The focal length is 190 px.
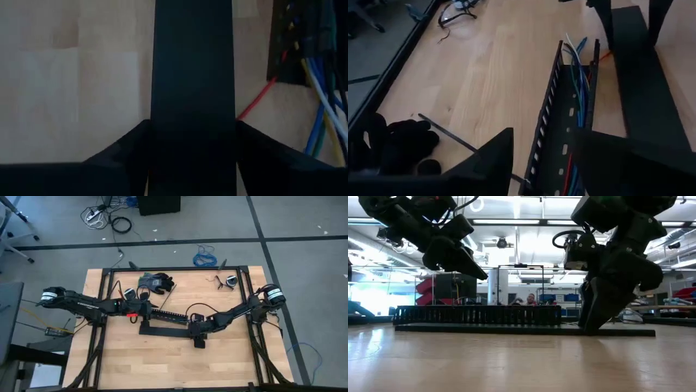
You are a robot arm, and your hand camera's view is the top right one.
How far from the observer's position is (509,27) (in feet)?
1.296

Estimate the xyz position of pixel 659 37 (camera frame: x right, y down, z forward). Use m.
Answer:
(0.197, -0.088, 0.269)

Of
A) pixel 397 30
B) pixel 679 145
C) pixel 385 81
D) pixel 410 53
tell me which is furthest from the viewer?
pixel 397 30

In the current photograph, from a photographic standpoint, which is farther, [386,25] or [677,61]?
[386,25]

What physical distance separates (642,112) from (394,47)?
2813mm

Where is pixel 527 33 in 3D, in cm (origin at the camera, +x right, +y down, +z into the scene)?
(1.1, -12.2, 36.4)

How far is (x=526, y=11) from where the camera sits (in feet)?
1.365

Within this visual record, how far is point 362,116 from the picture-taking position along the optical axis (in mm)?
332

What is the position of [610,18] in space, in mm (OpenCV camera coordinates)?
(116, -104, 249)

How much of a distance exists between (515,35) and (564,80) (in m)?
0.160

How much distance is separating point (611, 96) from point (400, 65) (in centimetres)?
42.3

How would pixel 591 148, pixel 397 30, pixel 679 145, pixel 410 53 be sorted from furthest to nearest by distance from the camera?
pixel 397 30, pixel 410 53, pixel 679 145, pixel 591 148

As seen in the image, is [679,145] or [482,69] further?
[482,69]

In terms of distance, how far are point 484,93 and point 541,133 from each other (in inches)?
5.18

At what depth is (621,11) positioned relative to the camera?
1.048ft

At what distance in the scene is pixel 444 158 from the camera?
0.815ft

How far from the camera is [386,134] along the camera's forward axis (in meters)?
0.231

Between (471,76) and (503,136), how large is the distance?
260mm

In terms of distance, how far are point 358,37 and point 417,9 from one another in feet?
10.779

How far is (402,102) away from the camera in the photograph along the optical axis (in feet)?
1.134

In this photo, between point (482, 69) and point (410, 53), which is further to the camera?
point (410, 53)

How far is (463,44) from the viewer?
1.330 ft

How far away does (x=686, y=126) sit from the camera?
189 millimetres
